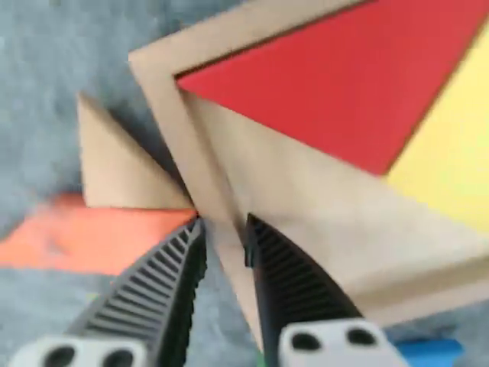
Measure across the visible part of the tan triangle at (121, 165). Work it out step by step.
Actual size ≈ 2.4 cm
Edge pixels: (85, 201), (141, 147)
Size in pixels = sqrt((141 - 85)^2 + (201 - 147)^2) = 78 px
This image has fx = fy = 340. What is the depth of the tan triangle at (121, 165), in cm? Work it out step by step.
Depth = focal length * actual size / size in pixels = 340 * 2.4 / 78 = 10.5 cm
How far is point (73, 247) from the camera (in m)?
0.113
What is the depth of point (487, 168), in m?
0.111
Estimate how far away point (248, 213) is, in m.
0.121
